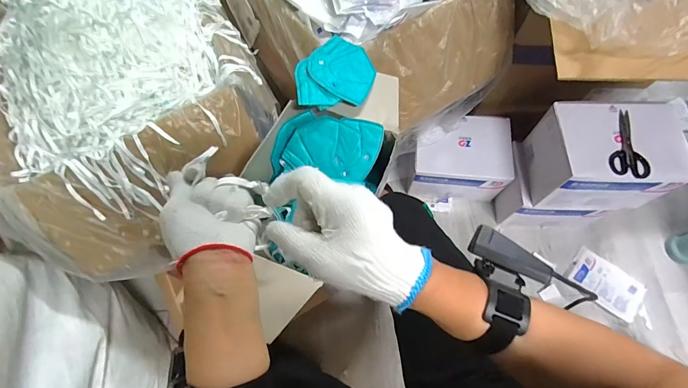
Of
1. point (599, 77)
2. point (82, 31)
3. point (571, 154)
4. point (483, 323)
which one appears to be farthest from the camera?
point (571, 154)

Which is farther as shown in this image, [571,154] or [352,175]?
[571,154]

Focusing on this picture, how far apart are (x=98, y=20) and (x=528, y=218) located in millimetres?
1146

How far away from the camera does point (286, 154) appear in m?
0.628

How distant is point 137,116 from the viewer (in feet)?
1.969

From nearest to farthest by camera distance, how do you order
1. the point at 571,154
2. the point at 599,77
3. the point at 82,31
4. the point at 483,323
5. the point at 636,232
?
the point at 483,323, the point at 82,31, the point at 599,77, the point at 571,154, the point at 636,232

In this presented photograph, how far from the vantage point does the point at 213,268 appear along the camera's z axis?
11.26 inches

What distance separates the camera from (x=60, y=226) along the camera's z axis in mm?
577

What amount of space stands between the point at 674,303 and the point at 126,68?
146.6 centimetres

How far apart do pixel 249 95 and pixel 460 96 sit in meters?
0.460

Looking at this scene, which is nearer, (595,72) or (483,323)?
(483,323)

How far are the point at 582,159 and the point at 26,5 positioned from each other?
104.8 cm

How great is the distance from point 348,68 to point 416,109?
207 mm

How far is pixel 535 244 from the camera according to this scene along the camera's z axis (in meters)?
1.068

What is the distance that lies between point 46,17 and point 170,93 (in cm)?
18.9

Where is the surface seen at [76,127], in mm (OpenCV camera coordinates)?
(-424, -105, 553)

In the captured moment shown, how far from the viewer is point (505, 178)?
964 millimetres

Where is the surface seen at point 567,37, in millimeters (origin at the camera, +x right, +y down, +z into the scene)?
(398, -278, 620)

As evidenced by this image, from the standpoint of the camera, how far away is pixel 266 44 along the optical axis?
781 mm

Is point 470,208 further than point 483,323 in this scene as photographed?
Yes

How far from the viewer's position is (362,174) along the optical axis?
0.598m

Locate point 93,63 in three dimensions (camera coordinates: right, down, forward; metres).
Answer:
(-0.400, -0.209, 0.557)

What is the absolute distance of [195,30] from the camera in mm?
664
